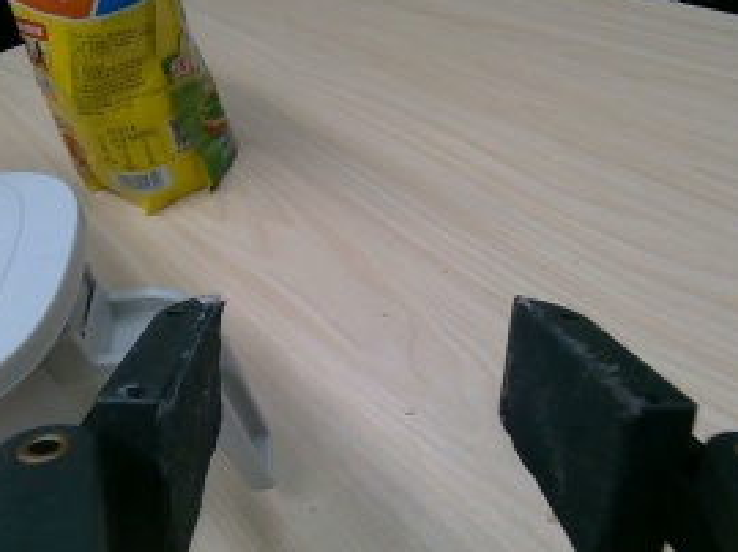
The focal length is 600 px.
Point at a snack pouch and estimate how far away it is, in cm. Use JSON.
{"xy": [124, 75], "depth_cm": 27.0}
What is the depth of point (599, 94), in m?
0.348
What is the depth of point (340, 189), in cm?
31.4
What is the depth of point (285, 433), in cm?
21.6
